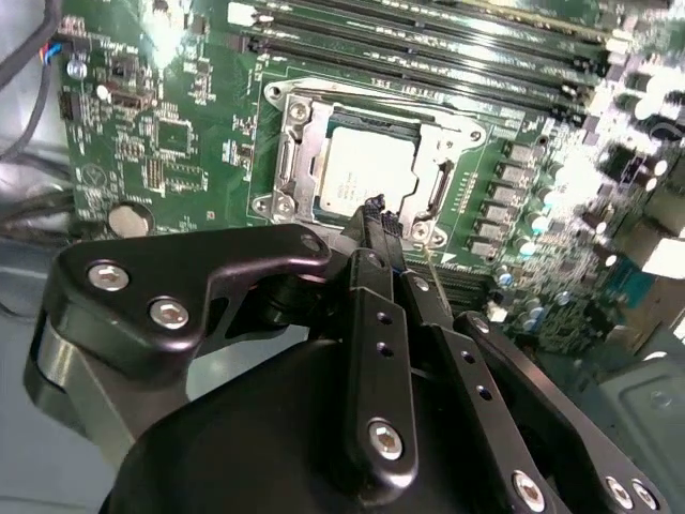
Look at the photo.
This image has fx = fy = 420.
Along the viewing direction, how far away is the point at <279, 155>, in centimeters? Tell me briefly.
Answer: Seen from the camera, the point at <279, 155> lies at a depth of 19.8 cm.
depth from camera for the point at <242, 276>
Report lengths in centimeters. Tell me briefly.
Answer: The point at <242, 276> is at a depth of 9.3 cm.
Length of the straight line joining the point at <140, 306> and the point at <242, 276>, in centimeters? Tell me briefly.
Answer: The distance of the point at <140, 306> from the point at <242, 276> is about 2.7 cm.
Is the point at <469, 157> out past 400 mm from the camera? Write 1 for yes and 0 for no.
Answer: 0
